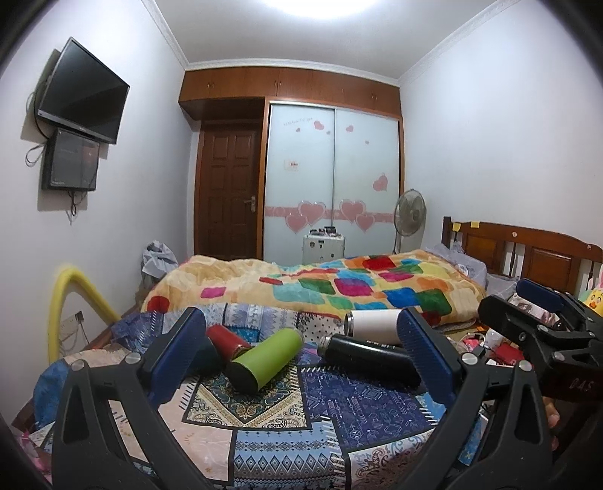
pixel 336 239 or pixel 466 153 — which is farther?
pixel 336 239

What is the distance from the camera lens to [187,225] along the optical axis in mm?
2784

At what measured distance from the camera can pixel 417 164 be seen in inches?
82.81

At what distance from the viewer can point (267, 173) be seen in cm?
226.0

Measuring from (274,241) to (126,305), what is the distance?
1540mm

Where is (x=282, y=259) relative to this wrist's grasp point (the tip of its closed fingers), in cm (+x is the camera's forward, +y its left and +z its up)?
(225.1, 20.2, -13.0)

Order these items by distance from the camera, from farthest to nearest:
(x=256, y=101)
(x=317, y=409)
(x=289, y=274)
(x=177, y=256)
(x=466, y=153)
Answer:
1. (x=177, y=256)
2. (x=256, y=101)
3. (x=466, y=153)
4. (x=289, y=274)
5. (x=317, y=409)

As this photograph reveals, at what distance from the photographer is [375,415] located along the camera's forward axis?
0.263 m

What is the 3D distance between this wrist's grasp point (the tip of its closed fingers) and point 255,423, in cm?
25.8

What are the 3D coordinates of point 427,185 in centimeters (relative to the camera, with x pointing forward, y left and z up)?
(196.0, -120.9, 55.5)

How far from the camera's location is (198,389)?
303 mm

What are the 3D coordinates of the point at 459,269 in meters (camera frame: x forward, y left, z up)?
(1.144, -0.935, -0.158)

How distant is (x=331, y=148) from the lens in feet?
7.490

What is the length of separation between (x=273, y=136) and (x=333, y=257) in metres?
1.369

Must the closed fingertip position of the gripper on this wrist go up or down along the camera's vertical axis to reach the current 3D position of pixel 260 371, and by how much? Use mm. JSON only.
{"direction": "down", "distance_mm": 165}

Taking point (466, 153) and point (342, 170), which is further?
point (342, 170)

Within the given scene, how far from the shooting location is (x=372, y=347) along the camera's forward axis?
1.219ft

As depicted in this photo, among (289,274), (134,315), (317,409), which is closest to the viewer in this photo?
(317,409)

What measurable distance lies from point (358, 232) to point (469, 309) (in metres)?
1.649

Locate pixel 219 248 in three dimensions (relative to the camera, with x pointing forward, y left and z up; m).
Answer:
(2.883, 1.072, -0.076)

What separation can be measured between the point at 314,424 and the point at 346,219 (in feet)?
7.338

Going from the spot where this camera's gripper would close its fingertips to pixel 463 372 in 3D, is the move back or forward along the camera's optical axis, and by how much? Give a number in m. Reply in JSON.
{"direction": "back", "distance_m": 0.073}

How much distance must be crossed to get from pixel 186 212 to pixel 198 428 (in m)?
2.960

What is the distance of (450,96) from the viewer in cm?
139.1

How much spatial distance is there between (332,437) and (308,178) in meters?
2.276

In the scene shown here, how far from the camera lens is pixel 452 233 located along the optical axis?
61.73 inches

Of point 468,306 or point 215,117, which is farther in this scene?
point 215,117
